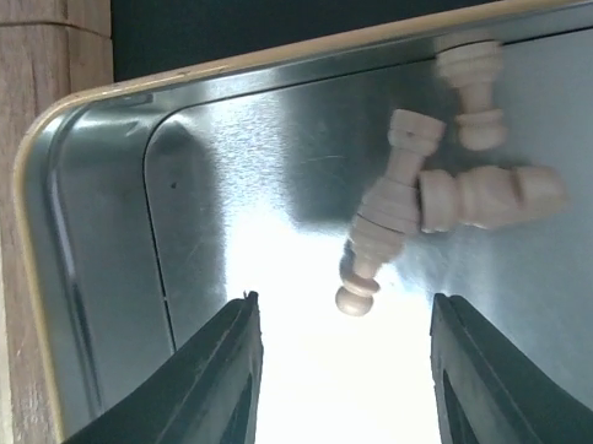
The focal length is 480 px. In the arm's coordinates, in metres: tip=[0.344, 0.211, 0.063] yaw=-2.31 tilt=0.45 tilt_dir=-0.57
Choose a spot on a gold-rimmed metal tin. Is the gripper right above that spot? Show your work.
Gold-rimmed metal tin: pixel (313, 44)
Where the gripper would land: (357, 272)
Offset right in the image ≈ -0.006 m
Offset up in the image ≈ 0.054 m
Image right, in the arm's axes = (cos(yaw), sin(yaw)) = (cos(-2.31), sin(-2.31)) = (-0.674, -0.739)
Image up, in the arm's axes = (-sin(yaw), cos(yaw)) = (0.739, -0.674)
Move = offset right × image right + offset up × image up = -0.006 × (-0.674, -0.739) + 0.054 × (0.739, -0.674) = (0.044, -0.032) m
New position = tip + move = (0.344, 0.211) + (0.044, -0.032) = (0.388, 0.179) m
Distance to move = √(0.044² + (-0.032)²) = 0.054 m
Lined up (within 0.02 m)? 0.054 ≥ 0.02, so no
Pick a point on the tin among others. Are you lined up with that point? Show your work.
Tin among others: pixel (276, 155)
Where the gripper would land: (357, 272)
Offset right in the image ≈ -0.025 m
Offset up in the image ≈ 0.033 m
Image right, in the arm's axes = (cos(yaw), sin(yaw)) = (cos(-2.31), sin(-2.31)) = (-0.674, -0.739)
Image up, in the arm's axes = (-sin(yaw), cos(yaw)) = (0.739, -0.674)
Move = offset right × image right + offset up × image up = -0.025 × (-0.674, -0.739) + 0.033 × (0.739, -0.674) = (0.041, -0.004) m
New position = tip + move = (0.344, 0.211) + (0.041, -0.004) = (0.385, 0.207) m
Distance to move = √(0.041² + (-0.004)²) = 0.041 m
Lined up (within 0.02 m)? 0.041 ≥ 0.02, so no
